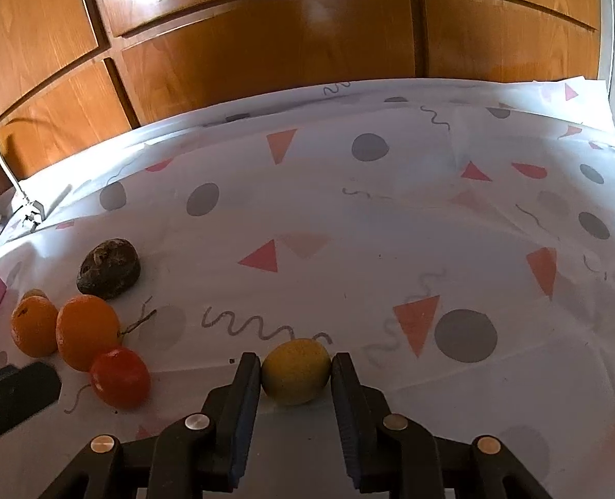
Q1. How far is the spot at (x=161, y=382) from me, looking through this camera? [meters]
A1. Approx. 0.130 meters.

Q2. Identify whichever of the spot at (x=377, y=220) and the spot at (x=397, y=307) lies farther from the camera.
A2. The spot at (x=377, y=220).

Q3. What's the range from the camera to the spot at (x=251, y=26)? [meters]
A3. Approx. 0.305 meters.

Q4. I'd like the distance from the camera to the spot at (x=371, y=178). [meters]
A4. Approx. 0.226 meters.

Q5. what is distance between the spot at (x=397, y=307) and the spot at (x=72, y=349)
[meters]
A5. Approx. 0.160 meters.

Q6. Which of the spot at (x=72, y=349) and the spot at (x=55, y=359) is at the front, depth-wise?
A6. The spot at (x=72, y=349).

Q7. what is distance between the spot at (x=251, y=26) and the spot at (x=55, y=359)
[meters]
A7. Approx. 0.383 meters.

